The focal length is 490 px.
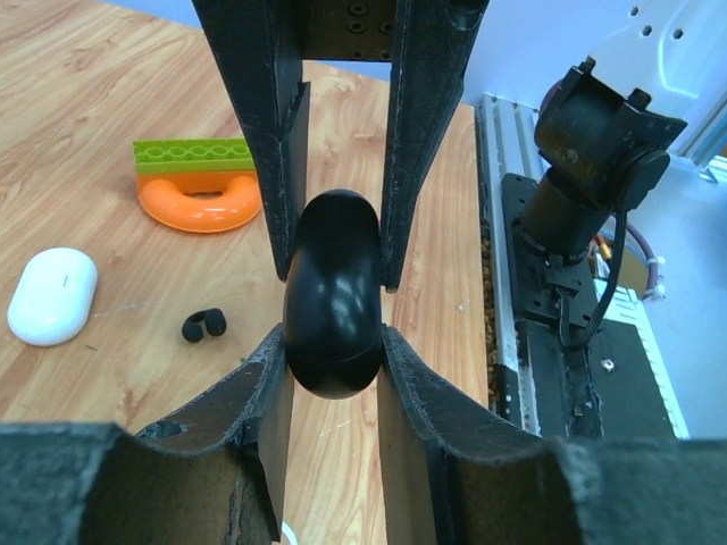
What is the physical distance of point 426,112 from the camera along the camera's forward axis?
0.394 feet

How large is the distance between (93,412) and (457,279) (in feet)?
0.876

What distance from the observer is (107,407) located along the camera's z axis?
0.252 metres

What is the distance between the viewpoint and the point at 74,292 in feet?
0.888

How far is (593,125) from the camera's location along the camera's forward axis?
13.58 inches

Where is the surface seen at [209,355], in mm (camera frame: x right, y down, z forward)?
(-92, 50, 289)

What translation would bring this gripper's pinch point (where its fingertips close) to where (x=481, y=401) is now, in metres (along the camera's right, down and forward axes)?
(0.082, 0.063, 0.166)

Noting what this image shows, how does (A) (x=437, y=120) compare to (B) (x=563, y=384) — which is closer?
(A) (x=437, y=120)

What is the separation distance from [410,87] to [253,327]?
0.225m

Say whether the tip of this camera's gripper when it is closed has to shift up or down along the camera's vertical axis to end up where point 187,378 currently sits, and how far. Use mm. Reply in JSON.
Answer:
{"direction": "down", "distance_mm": 42}

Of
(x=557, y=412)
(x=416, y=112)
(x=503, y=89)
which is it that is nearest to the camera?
(x=416, y=112)

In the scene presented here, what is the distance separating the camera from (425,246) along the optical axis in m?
0.413

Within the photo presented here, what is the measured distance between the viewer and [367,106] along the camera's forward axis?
569 mm

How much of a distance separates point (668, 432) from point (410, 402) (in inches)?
12.54

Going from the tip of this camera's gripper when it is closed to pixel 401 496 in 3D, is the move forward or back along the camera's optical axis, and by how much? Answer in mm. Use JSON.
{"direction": "back", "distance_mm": 62}

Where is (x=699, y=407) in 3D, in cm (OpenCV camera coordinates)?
(23.8, 9.6, 35.5)

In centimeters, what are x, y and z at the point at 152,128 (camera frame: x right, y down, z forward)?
(-19.2, -13.1, 43.9)

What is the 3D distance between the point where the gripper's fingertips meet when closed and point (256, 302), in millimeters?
188

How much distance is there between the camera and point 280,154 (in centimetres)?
12.7

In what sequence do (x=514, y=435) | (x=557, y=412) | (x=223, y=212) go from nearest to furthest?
(x=514, y=435), (x=557, y=412), (x=223, y=212)

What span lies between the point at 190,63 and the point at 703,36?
0.477 meters

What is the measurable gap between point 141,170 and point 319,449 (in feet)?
0.778

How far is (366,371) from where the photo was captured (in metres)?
0.122

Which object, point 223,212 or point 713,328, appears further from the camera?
point 713,328

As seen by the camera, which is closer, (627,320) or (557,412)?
(557,412)

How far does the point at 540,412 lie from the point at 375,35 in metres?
0.259

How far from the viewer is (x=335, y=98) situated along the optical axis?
56.6 centimetres
